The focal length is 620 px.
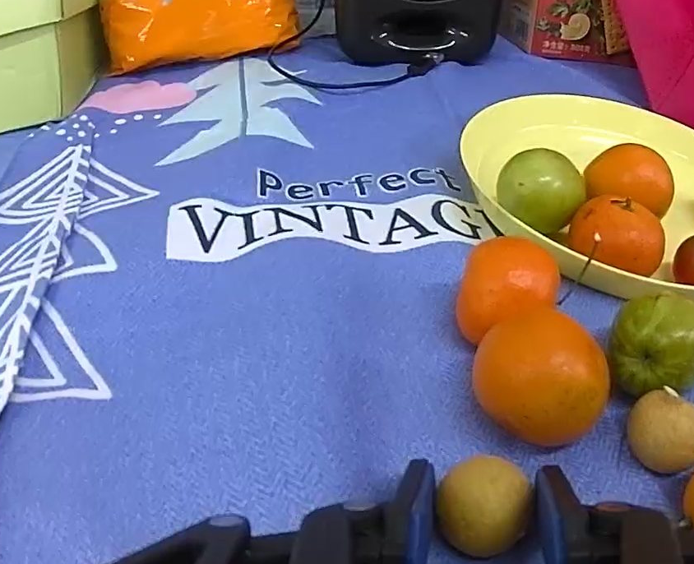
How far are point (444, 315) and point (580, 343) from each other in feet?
0.217

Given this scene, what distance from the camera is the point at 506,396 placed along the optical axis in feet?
0.545

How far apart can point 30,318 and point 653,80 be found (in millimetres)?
400

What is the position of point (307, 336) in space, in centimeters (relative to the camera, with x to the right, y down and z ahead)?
(-1.4, 1.9, 21.2)

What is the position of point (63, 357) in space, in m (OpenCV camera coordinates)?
(-0.103, 0.024, 0.202)

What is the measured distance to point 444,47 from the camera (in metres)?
0.430

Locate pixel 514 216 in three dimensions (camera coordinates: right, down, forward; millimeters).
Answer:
(69, -28, 249)

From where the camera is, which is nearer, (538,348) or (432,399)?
(538,348)

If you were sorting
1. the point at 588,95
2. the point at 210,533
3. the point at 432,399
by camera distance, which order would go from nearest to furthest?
the point at 210,533, the point at 432,399, the point at 588,95

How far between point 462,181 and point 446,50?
0.177 meters

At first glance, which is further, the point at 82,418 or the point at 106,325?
the point at 106,325

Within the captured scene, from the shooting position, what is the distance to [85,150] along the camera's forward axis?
32.9 centimetres

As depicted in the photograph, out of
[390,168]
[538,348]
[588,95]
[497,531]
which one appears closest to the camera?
[497,531]

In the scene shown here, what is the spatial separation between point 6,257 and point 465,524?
227 millimetres

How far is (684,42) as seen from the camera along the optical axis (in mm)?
338

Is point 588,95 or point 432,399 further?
point 588,95

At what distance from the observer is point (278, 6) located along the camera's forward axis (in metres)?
0.428

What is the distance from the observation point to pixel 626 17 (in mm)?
380

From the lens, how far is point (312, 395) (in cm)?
19.1

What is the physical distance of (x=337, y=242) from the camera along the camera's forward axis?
25.6 cm

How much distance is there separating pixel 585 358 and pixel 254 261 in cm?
13.5

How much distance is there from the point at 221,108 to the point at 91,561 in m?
0.287

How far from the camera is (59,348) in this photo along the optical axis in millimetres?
206
